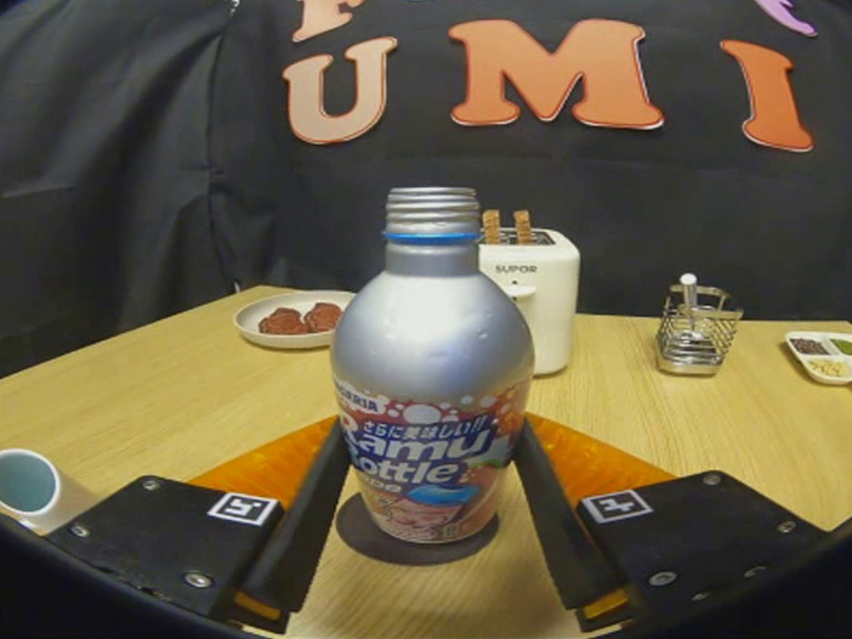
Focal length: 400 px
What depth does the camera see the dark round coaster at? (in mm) 171
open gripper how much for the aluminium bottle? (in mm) 63
